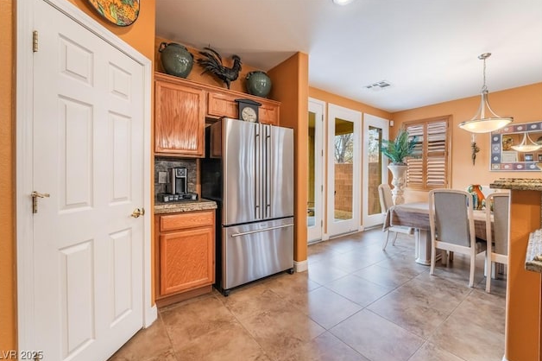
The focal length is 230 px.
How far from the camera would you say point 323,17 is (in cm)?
223

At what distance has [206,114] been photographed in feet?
8.38

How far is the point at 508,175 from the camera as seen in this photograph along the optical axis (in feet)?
12.9

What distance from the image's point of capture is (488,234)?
92.7 inches

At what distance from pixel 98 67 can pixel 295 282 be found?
2555 mm

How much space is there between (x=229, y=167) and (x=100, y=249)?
1.22 metres

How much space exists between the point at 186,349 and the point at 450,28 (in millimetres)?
3682

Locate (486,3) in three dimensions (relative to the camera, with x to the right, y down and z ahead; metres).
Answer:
(1.86, -1.52, 2.01)

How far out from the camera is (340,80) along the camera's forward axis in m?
3.75

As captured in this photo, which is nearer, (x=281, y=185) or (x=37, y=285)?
(x=37, y=285)

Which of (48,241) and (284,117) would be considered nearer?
(48,241)

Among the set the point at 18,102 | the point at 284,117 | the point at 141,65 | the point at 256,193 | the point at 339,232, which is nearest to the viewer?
the point at 18,102

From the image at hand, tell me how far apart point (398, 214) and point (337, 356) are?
7.36 ft

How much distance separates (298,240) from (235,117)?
170 cm

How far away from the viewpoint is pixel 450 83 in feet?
12.3

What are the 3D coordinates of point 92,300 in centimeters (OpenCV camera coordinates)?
(-108, 73, 139)

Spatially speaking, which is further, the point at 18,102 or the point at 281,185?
the point at 281,185

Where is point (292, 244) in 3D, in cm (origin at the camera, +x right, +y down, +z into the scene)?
(26, 78, 281)

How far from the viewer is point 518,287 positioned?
4.27 feet

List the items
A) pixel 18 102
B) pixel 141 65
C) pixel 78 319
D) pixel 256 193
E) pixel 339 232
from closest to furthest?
1. pixel 18 102
2. pixel 78 319
3. pixel 141 65
4. pixel 256 193
5. pixel 339 232

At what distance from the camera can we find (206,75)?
9.43 ft

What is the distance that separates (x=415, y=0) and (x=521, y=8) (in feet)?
3.21

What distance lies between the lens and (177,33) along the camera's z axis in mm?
2486
